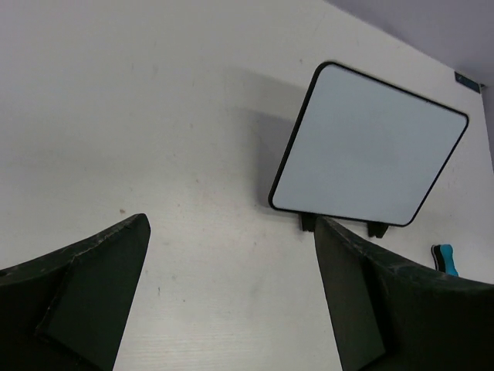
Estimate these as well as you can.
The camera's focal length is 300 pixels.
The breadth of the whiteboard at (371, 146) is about 0.21 m.
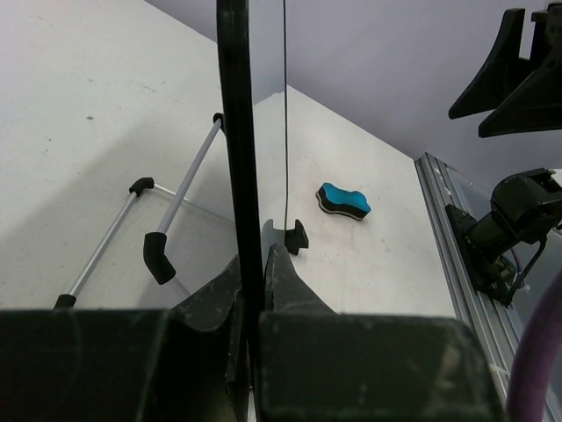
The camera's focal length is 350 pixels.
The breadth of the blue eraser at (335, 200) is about 0.03 m.
